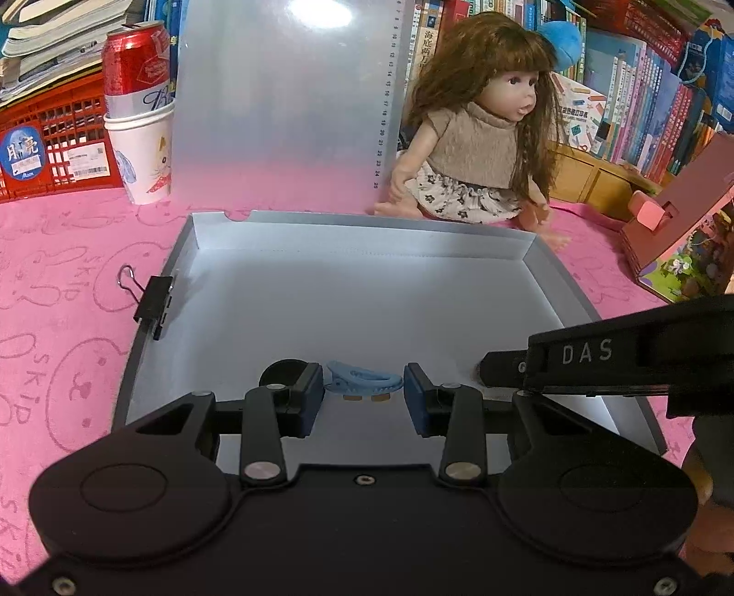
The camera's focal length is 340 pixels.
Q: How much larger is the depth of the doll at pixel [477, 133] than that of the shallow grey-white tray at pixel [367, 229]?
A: around 4 centimeters
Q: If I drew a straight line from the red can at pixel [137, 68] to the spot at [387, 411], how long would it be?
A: around 32 centimeters
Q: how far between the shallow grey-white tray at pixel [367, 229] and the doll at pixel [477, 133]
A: around 16 centimeters
